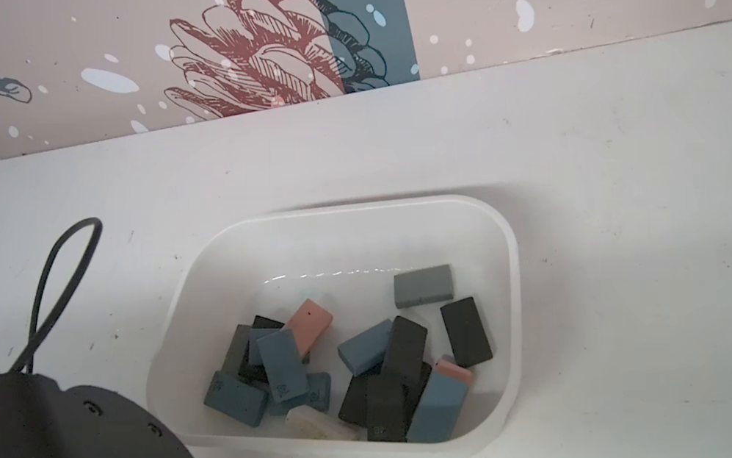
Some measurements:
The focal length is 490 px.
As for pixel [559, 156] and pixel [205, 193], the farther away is pixel [205, 193].
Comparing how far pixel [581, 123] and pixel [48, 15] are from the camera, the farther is pixel [48, 15].
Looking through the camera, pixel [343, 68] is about 57.3cm away.
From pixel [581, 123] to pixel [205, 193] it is 37.1cm.
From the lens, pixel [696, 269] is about 32.7cm away.
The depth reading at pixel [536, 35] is 51.7cm.
